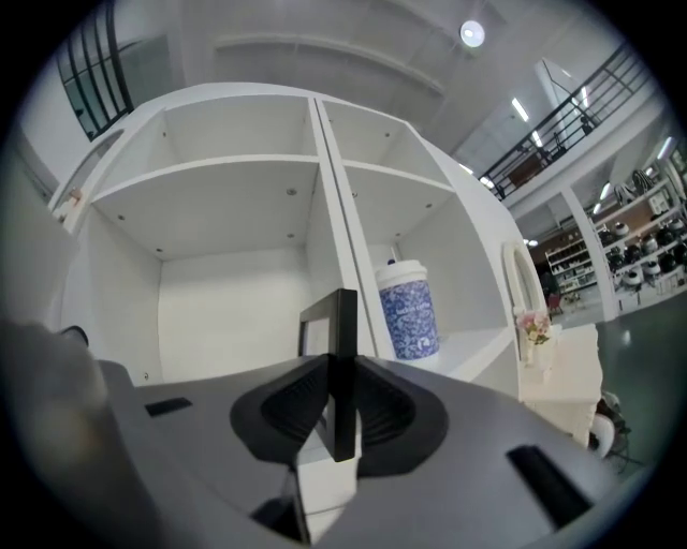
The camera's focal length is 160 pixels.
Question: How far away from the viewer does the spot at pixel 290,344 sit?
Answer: About 32.5 cm.

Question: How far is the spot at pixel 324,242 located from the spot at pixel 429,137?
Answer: About 469.9 cm.

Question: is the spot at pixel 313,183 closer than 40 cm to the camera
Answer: Yes.

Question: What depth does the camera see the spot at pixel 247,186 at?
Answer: About 19.4 cm.

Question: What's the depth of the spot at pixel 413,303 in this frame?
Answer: About 20.3 cm.

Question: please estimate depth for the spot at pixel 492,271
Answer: About 23.7 cm.

